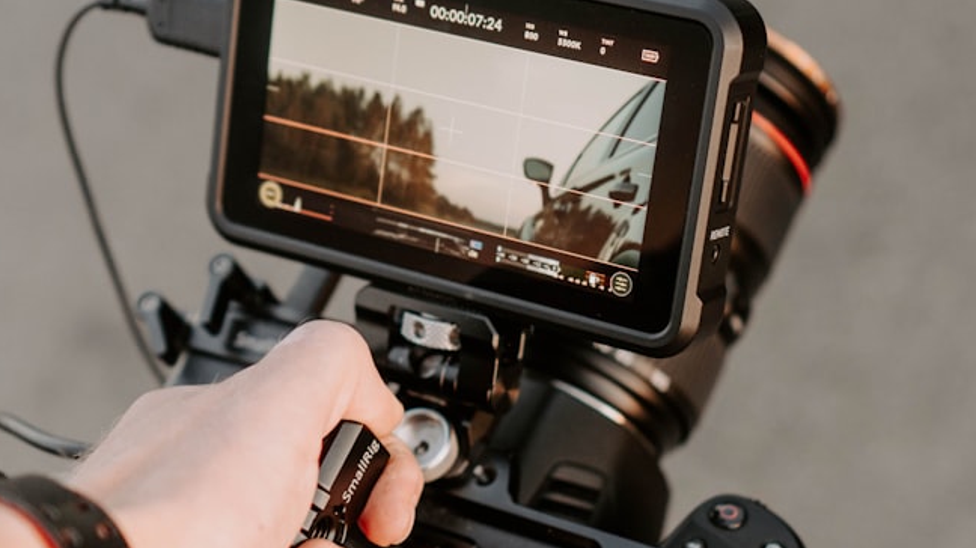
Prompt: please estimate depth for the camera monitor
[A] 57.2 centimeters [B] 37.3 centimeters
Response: [A]

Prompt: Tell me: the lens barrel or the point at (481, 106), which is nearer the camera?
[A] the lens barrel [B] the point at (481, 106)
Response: [B]

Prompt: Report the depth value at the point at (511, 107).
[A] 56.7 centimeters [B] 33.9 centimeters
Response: [A]

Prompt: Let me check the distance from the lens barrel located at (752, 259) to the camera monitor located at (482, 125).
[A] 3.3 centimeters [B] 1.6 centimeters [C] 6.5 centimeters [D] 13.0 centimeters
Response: [D]

